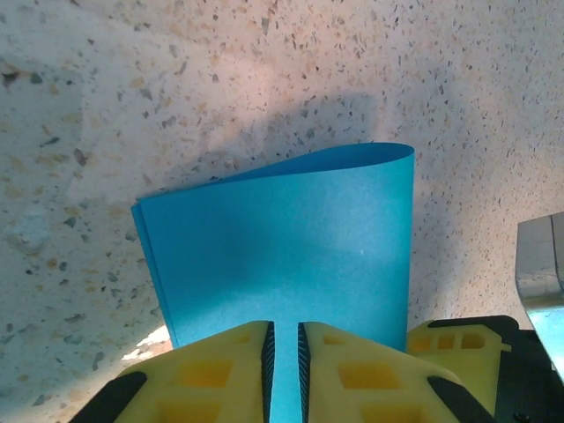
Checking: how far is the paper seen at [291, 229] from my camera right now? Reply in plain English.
The photo places the paper seen at [291, 229] at a depth of 9.2 centimetres.
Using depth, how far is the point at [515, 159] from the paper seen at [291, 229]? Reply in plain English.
The segment joining the point at [515, 159] and the paper seen at [291, 229] has a length of 21.4 centimetres.
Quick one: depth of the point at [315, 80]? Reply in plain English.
The point at [315, 80] appears at a camera distance of 11.3 centimetres.
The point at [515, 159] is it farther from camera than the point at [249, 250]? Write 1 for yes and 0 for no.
1
